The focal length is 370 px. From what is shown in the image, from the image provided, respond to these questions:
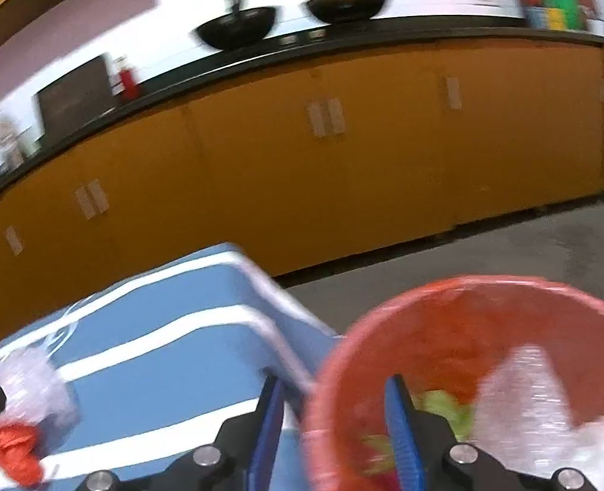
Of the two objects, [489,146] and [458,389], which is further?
[489,146]

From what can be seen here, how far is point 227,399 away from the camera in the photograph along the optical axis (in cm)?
25.2

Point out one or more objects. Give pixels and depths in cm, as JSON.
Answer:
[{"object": "bag", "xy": [34, 386], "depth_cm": 25.6}]

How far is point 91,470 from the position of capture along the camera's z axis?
0.214 metres

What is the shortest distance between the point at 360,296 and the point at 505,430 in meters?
0.914

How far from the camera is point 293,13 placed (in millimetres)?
1331

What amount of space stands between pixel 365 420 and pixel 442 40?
108.6 centimetres

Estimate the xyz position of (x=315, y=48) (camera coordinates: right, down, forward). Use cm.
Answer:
(2.7, -55.6, 92.1)

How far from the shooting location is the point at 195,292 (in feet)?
1.318

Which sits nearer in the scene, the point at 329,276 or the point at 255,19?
the point at 255,19

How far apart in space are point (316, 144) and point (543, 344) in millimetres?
884

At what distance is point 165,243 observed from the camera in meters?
1.131

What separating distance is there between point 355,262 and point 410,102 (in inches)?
23.25

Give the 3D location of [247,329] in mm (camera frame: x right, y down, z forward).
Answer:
(-52, 77, 332)

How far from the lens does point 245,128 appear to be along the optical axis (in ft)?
3.314

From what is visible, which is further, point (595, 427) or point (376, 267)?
point (376, 267)

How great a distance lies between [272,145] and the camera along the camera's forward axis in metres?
1.040

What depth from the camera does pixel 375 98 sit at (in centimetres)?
100.5
